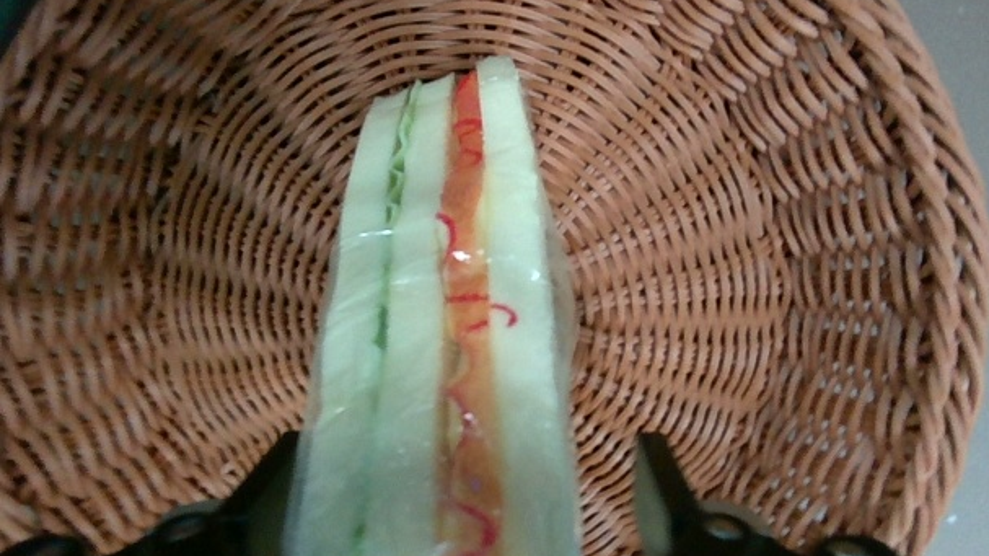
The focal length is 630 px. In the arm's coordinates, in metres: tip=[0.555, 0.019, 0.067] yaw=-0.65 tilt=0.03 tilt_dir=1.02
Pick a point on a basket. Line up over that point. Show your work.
Basket: at (766, 185)
Where the gripper would land: (478, 448)
Error right in the image: about 0.091 m
Error up in the image: about 0.065 m
Image right, in the arm's axes = (cos(yaw), sin(yaw)) = (cos(-0.65), sin(-0.65)) = (0.796, -0.605)
Image up, in the arm's axes = (-sin(yaw), cos(yaw)) = (0.605, 0.796)
Move = error right * image right + error up * image up = 0.091 * (0.796, -0.605) + 0.065 * (0.605, 0.796) = (0.112, -0.003) m
New position = tip + move = (0.555, 0.019) + (0.112, -0.003) = (0.667, 0.016) m
Distance to move = sqrt(0.112^2 + (-0.003)^2) = 0.112 m
Already lined up (within 0.02 m)? 0.112 >= 0.02, so no
